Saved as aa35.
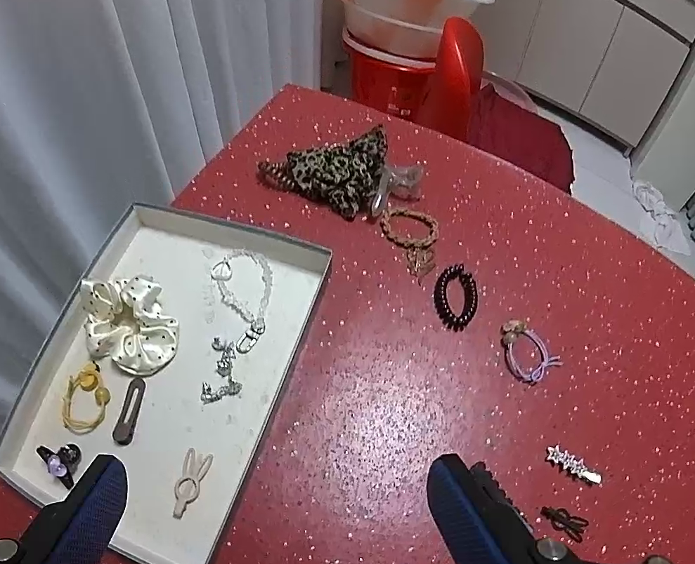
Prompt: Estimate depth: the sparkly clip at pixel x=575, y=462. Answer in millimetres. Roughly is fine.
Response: Around 321 mm

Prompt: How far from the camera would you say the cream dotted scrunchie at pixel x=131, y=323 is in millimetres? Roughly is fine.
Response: Around 340 mm

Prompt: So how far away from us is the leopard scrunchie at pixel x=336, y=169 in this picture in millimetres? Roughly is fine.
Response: Around 438 mm

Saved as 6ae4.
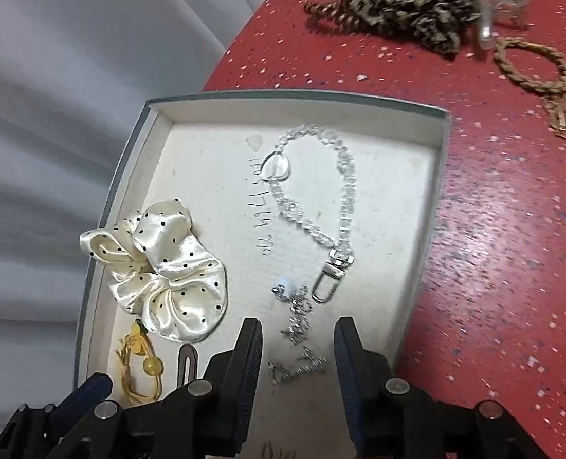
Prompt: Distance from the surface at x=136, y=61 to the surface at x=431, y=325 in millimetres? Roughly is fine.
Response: Around 447 mm

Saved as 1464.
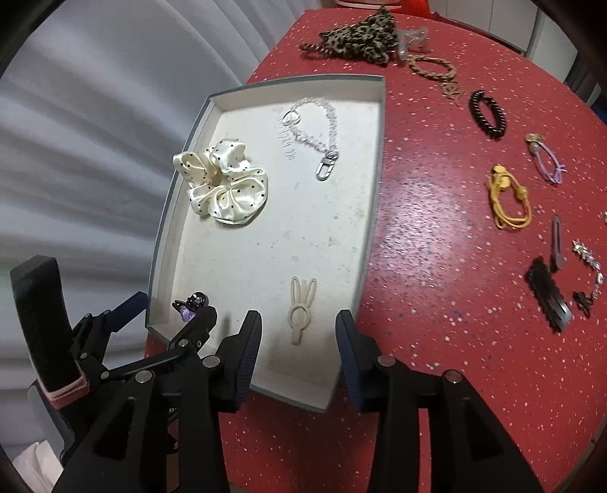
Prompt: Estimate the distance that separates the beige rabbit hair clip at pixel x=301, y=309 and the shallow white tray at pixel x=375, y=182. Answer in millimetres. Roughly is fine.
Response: Around 122 mm

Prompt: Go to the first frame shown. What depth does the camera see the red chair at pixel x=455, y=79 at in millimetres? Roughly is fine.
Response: Around 763 mm

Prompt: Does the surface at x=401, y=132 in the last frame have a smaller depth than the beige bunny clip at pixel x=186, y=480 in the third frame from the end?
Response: Yes

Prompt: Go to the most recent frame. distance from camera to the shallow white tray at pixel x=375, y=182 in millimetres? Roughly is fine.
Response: Around 177 mm

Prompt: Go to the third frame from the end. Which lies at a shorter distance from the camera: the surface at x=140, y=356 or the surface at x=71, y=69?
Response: The surface at x=140, y=356

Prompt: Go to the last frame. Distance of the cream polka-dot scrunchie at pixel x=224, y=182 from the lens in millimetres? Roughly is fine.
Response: Around 215 mm

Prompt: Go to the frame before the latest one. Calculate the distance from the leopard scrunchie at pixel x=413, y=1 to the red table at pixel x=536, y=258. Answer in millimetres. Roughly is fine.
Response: Around 169 mm

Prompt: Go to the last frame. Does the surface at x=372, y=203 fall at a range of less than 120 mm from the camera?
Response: No

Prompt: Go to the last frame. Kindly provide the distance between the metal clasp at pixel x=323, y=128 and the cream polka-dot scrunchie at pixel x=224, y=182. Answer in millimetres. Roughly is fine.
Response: Around 111 mm

